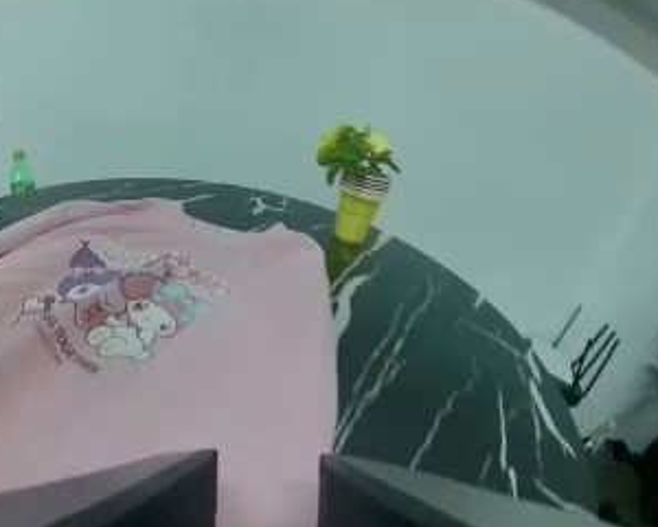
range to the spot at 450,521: 6.0 cm
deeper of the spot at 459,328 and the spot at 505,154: the spot at 505,154
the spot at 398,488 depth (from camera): 7.8 cm
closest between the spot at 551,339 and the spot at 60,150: the spot at 60,150
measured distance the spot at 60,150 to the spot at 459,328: 123.7 cm
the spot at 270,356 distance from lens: 24.0 cm
